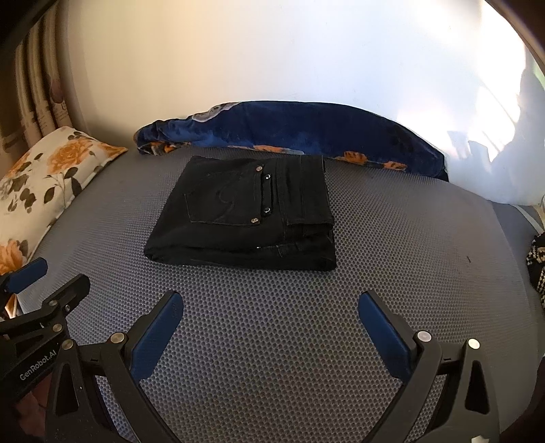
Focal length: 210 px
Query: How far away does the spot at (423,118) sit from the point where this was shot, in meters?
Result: 0.354 m
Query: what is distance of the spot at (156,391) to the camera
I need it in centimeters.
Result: 15.0 cm
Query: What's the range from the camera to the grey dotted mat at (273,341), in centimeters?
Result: 19.9 cm
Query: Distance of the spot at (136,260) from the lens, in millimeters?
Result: 269 mm
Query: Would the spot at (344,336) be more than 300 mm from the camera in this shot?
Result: Nope
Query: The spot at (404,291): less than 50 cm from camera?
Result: Yep
